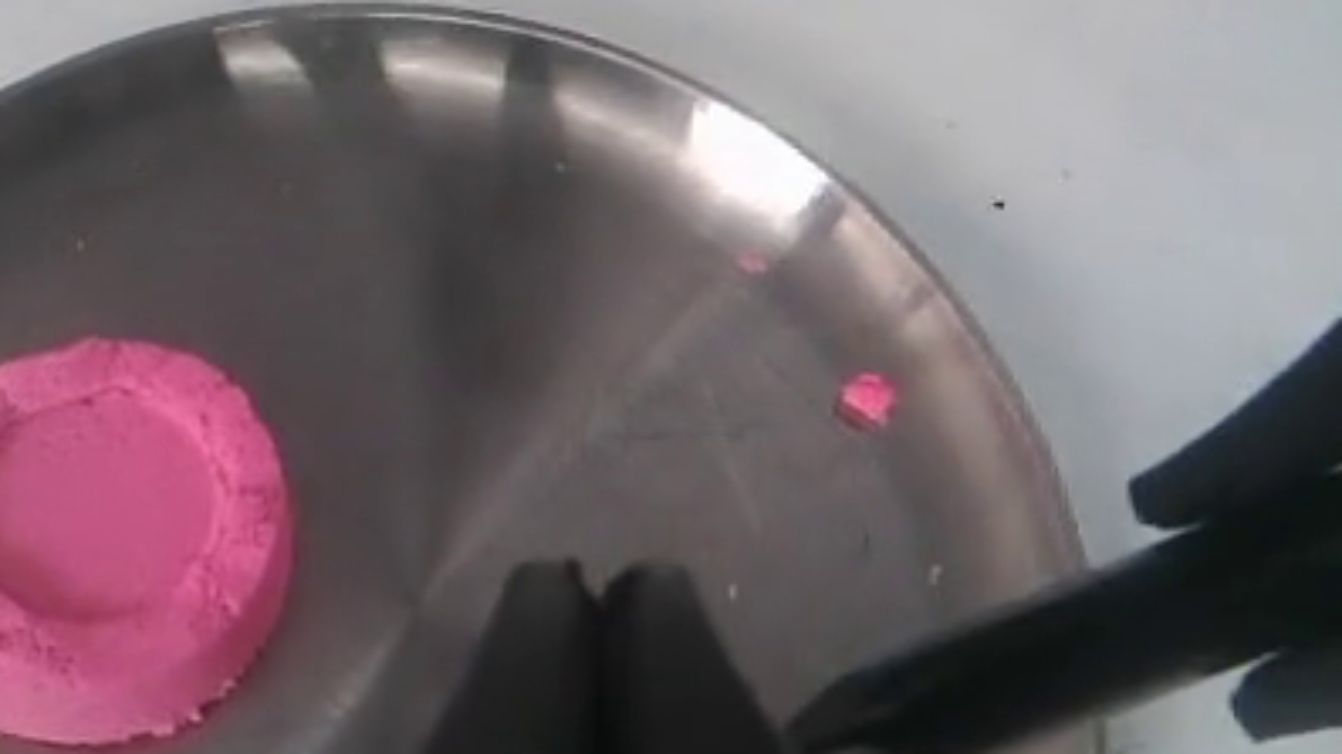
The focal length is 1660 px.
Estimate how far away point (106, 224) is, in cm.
34.2
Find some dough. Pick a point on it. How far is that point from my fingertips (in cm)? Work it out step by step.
Where the fingertips would meet: pixel (603, 686), depth ≈ 12.0 cm
Dough: pixel (89, 539), depth ≈ 28.1 cm
Forward = object depth - fingertip depth = 28.1 - 12.0 = 16.1 cm
Right of the fingertips ≈ -8.4 cm
Down from the fingertips ≈ 1.8 cm
Distance = √(forward² + right² + down²) = √(16.1² + (-8.4)² + 1.8²) = 18.2 cm
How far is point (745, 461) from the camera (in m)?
0.345
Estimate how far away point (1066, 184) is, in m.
0.400
